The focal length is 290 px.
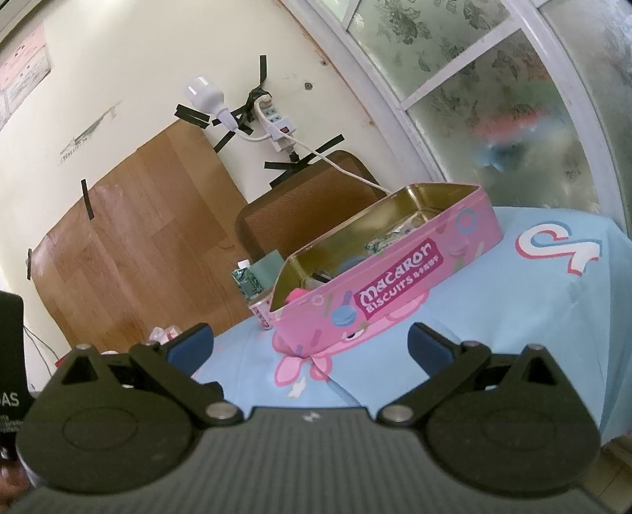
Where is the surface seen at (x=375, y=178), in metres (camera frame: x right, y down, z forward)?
(0.162, -0.214, 0.781)

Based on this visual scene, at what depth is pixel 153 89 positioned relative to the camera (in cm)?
66.7

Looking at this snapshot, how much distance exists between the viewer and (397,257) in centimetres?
31.3

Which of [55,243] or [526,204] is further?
[55,243]

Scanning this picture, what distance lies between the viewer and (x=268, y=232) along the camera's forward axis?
732mm

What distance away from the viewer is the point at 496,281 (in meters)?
0.26

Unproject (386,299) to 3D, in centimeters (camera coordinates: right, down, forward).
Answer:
(8.0, 4.7, 32.5)

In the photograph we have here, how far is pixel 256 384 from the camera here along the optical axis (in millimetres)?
339

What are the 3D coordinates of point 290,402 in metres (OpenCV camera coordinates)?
(-0.026, 0.148, 0.275)

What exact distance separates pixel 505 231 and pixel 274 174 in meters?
0.58

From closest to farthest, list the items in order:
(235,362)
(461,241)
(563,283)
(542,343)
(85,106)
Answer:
(542,343) → (563,283) → (461,241) → (235,362) → (85,106)

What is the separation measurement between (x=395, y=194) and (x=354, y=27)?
47.5 cm

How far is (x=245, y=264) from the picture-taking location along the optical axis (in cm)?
70.5

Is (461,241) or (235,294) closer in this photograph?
(461,241)

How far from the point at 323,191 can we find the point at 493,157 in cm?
41.7

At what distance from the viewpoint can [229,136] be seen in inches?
28.16

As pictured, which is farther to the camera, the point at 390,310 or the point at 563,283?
the point at 390,310

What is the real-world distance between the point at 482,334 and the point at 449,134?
0.55 meters

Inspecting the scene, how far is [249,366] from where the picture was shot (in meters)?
0.40

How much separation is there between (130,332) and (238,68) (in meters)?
0.83

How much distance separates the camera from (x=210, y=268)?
743 mm

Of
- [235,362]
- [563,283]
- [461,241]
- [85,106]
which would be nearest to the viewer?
[563,283]

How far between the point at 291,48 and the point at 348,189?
0.46m
